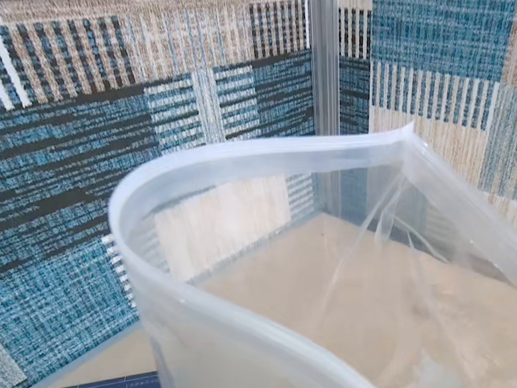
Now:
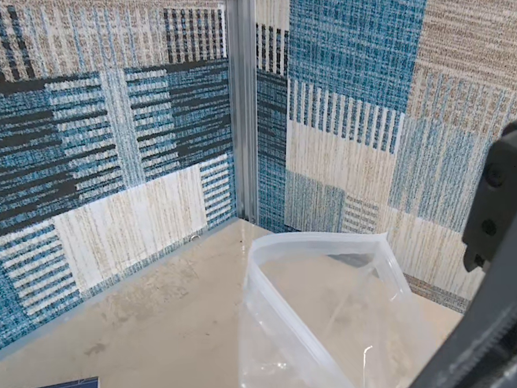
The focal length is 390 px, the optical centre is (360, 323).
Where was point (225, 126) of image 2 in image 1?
[308, 119]
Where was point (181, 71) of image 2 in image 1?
[266, 66]
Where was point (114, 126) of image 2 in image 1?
[205, 126]
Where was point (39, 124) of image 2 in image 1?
[139, 127]
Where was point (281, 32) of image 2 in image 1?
[364, 13]
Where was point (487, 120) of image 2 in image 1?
out of view
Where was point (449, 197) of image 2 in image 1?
out of view
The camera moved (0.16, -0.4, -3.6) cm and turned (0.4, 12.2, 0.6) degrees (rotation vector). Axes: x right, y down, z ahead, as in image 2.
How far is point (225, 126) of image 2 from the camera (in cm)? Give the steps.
In image 1: (308, 119)
Lens distortion: small, but non-square pixels can throw off triangulation
Depth ≈ 70.5 cm
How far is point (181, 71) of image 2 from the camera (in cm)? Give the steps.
In image 1: (266, 66)
Lens distortion: small, but non-square pixels can throw off triangulation
Depth ≈ 58.6 cm
